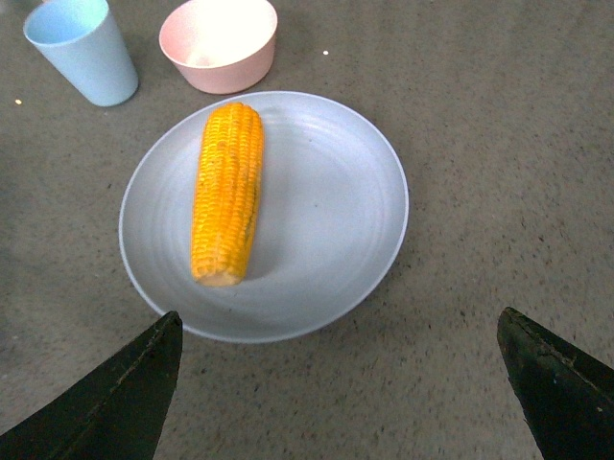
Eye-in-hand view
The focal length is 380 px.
how far away is the spot at pixel (382, 163) from the camera in this shot
(A) 93 millimetres
(B) 307 millimetres
(C) 138 millimetres
(D) 206 millimetres
(B) 307 millimetres
how far away is the spot at pixel (107, 217) from the camera in this shot
(A) 948 millimetres
(B) 333 millimetres
(C) 562 millimetres
(D) 198 millimetres
(B) 333 millimetres
how far away is the spot at pixel (199, 277) from the camera in this shot
(A) 261 millimetres
(B) 446 millimetres
(C) 153 millimetres
(D) 762 millimetres
(A) 261 millimetres
